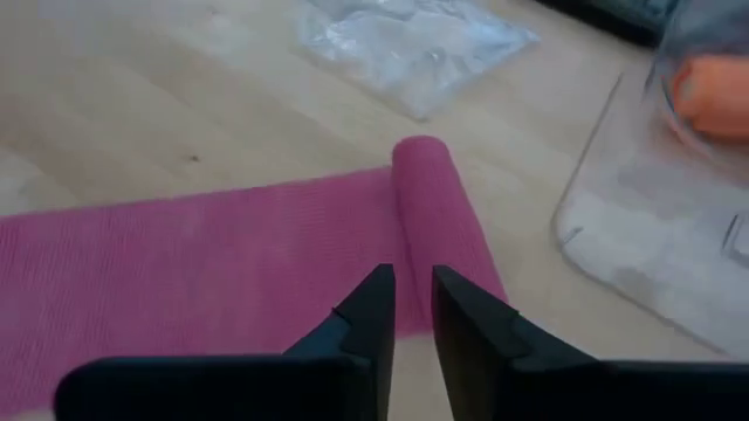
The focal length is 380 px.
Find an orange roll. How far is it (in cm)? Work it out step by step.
Location: (708, 94)
Endpoints: (710, 55), (710, 137)
Apparent size = 137 - 55 = 82 px
True size ≈ 5.7 cm
Depth = focal length · true size / apparent size = 380 · 5.7 / 82 = 26.4 cm
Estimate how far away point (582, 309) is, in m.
0.199
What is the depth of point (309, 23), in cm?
31.4
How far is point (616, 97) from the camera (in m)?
0.282
